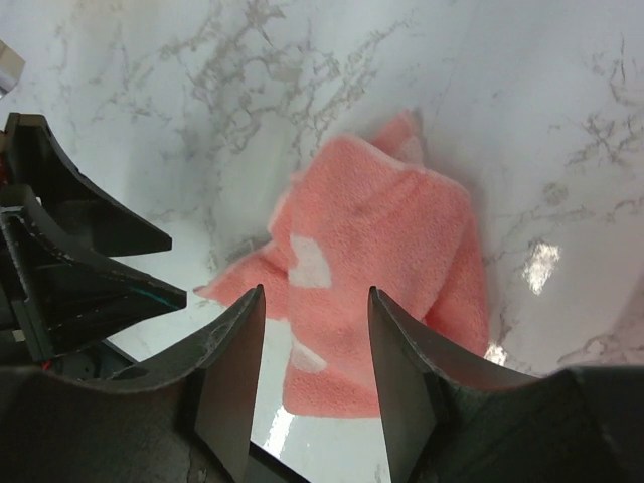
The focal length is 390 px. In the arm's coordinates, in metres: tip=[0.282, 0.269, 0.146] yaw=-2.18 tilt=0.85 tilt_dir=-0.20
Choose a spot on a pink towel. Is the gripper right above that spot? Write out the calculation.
Pink towel: at (367, 218)
Spot straight below the gripper: (375, 265)
Gap right in the image ~ -0.006 m
Gap up in the image ~ 0.025 m
Image right, in the arm's axes = (cos(yaw), sin(yaw)) = (cos(-2.18), sin(-2.18)) = (-0.572, -0.820)
Image up, in the arm's axes = (-sin(yaw), cos(yaw)) = (0.820, -0.572)
Move = gap right * image right + gap up * image up = -0.006 * (-0.572, -0.820) + 0.025 * (0.820, -0.572) = (0.024, -0.009) m
Goal = tip + move = (0.282, 0.269) + (0.024, -0.009) = (0.306, 0.260) m
Distance to move = sqrt(0.024**2 + (-0.009)**2) = 0.026 m
Lined up (within 0.02 m)? 0.026 >= 0.02, so no
